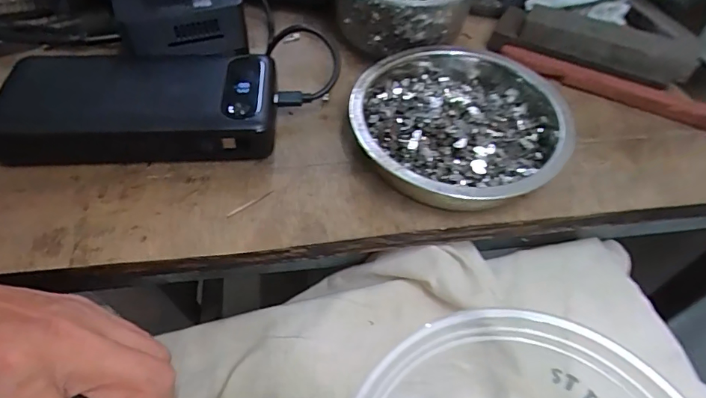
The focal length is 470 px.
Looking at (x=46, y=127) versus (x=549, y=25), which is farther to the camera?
(x=549, y=25)

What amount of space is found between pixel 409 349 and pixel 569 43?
0.23 meters

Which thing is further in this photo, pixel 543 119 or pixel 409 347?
pixel 543 119

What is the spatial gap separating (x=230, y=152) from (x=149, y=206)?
0.173ft

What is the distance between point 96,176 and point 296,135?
0.12 meters

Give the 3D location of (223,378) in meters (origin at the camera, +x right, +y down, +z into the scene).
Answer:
(-0.061, 0.085, 0.221)

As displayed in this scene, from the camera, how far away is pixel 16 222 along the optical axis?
0.800ft

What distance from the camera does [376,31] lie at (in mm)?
301

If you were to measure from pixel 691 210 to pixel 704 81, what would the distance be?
91 mm

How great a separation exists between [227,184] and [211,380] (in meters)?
0.10

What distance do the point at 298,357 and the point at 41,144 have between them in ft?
0.60

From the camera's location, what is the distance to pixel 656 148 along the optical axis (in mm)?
286

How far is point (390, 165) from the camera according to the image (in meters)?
0.24

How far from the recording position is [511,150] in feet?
0.85

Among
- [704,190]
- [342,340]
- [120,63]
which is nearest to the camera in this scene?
[342,340]

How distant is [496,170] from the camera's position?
249 millimetres

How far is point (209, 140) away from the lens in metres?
0.26

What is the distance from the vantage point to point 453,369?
0.23 metres

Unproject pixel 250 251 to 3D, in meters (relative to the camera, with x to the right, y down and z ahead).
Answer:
(-0.052, 0.027, 0.236)

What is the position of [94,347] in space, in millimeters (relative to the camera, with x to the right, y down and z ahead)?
(-100, 57, 180)

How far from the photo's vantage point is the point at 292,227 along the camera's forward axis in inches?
9.64

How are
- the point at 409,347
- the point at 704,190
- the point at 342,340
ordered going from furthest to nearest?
the point at 704,190 → the point at 342,340 → the point at 409,347

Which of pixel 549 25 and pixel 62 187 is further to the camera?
pixel 549 25
